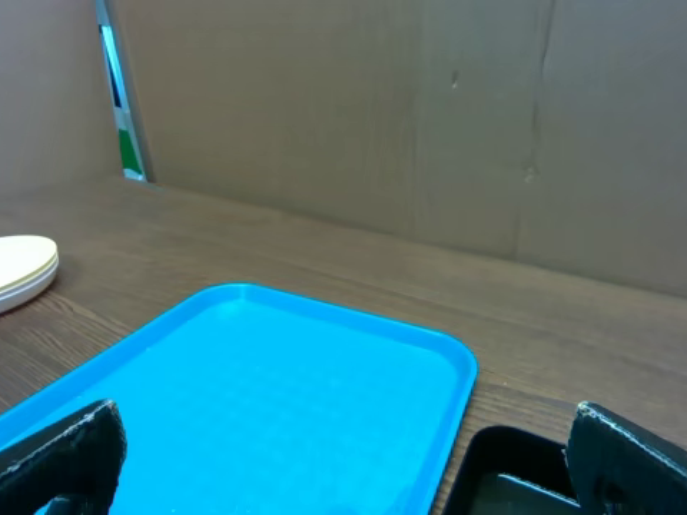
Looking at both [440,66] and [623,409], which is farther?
[440,66]

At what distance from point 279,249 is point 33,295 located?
30.0cm

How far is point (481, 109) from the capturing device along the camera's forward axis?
576 mm

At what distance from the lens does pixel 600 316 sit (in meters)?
0.496

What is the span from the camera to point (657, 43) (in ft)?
1.517

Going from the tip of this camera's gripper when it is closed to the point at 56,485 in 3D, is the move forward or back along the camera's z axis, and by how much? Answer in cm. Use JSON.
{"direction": "back", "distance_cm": 2.1}

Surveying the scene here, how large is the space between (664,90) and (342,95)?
0.391 m

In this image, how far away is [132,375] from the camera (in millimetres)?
401

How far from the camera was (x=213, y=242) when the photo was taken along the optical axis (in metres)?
0.682

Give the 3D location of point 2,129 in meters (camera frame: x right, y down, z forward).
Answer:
(-0.634, -0.238, 0.853)

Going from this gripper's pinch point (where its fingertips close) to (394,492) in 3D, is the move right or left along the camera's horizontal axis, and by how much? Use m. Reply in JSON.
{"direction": "right", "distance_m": 0.033}

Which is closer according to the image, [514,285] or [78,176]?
[514,285]

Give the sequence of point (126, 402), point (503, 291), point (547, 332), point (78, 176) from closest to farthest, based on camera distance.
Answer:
point (126, 402) → point (547, 332) → point (503, 291) → point (78, 176)

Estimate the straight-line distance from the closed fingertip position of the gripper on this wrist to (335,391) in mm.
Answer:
300

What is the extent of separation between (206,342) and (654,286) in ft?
1.688

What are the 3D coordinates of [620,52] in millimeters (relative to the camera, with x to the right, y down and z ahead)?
(290, -216, 481)

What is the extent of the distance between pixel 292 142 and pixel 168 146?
328 millimetres

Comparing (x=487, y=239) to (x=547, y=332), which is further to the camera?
(x=487, y=239)

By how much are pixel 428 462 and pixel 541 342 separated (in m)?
0.202

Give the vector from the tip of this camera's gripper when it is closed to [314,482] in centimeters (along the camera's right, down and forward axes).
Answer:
(-1.9, 11.3, 20.8)

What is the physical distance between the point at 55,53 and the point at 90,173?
0.244 m

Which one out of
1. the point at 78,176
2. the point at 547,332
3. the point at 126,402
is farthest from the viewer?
the point at 78,176

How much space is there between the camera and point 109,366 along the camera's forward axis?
1.330ft

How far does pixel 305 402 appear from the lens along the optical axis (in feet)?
1.221

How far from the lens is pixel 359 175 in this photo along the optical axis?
27.79 inches

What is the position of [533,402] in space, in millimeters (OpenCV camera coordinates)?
(154, 118, 376)

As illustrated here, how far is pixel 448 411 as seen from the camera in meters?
0.362
